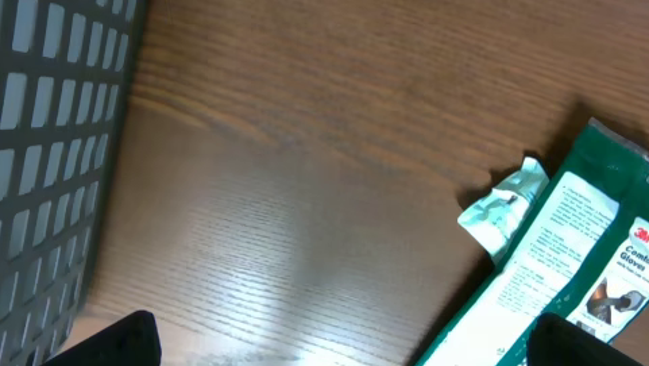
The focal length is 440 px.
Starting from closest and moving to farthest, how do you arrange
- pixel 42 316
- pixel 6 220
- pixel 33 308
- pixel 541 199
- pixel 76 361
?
1. pixel 76 361
2. pixel 6 220
3. pixel 33 308
4. pixel 42 316
5. pixel 541 199

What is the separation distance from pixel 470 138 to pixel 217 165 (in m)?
0.216

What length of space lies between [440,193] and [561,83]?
138 millimetres

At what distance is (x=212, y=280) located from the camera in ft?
1.286

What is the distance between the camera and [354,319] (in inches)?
15.56

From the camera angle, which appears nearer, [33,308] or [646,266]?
[33,308]

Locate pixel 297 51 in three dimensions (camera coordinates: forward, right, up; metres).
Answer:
(0.360, -0.022, 0.107)

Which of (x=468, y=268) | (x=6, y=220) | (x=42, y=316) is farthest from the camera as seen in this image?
(x=468, y=268)

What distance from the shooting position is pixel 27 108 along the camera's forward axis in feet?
0.725

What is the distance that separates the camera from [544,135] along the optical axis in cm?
36.7

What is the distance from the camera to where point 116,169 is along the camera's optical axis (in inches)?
14.91

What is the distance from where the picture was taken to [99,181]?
342 mm

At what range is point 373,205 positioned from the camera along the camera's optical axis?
14.92 inches

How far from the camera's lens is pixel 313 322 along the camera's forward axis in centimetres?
39.6

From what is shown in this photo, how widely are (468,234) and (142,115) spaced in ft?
0.976

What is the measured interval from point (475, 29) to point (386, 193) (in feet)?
0.508

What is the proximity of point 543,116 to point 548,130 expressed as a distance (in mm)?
13

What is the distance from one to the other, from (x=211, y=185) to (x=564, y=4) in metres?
0.331

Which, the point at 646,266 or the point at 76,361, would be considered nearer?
the point at 76,361

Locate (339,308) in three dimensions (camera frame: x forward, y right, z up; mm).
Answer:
(394, 14, -113)

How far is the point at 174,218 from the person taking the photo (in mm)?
384

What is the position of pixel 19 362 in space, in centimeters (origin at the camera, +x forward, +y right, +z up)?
(28.3, -19.4, -11.5)

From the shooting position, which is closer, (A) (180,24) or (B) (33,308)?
(B) (33,308)
